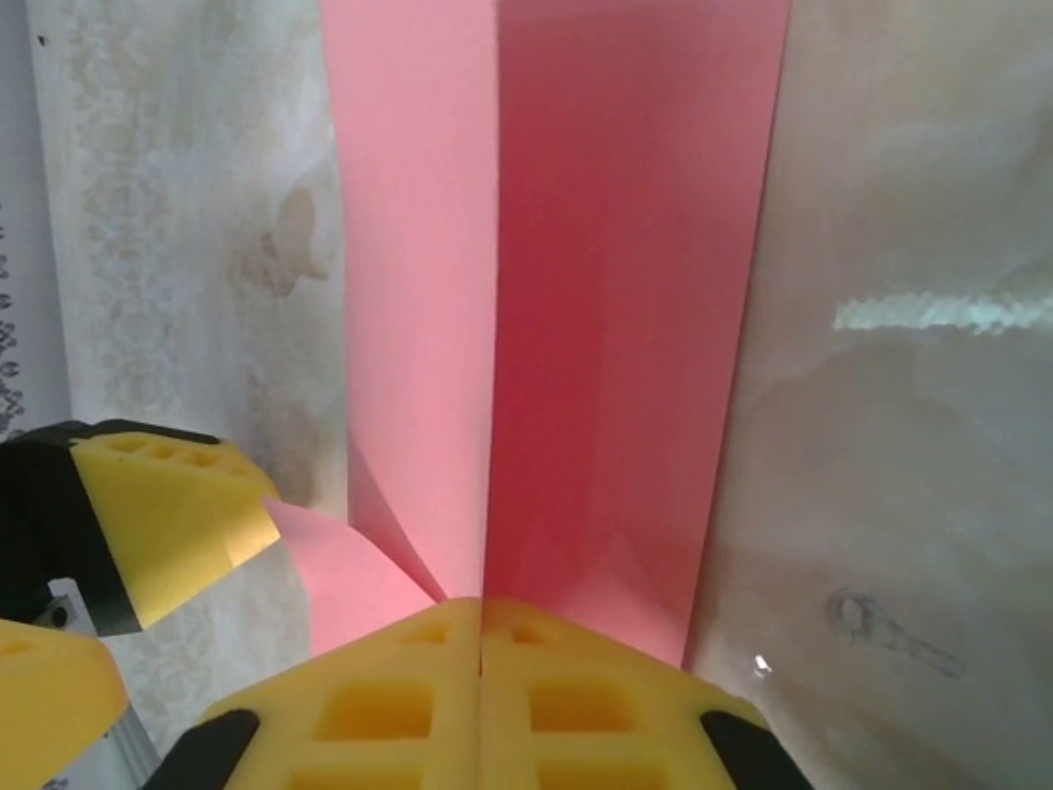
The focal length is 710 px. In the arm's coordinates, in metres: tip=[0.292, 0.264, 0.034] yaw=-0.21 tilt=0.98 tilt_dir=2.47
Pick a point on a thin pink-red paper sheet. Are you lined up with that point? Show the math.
Thin pink-red paper sheet: at (554, 108)
Spot straight below the gripper: (591, 596)
Gap right in the picture ≈ -0.005 m
Gap up in the picture ≈ 0.072 m
Picture right, in the arm's axes = (cos(yaw), sin(yaw)) = (cos(-0.21), sin(-0.21)) = (0.978, -0.208)
Picture up, in the arm's axes = (-sin(yaw), cos(yaw)) = (0.208, 0.978)
Move = gap right × picture right + gap up × picture up = -0.005 × (0.978, -0.208) + 0.072 × (0.208, 0.978) = (0.010, 0.071) m
Target = tip + move = (0.292, 0.264) + (0.010, 0.071) = (0.302, 0.335) m
Length of the move = √(0.010² + 0.071²) = 0.072 m
Lined up (within 0.02 m)? 0.072 ≥ 0.02, so no
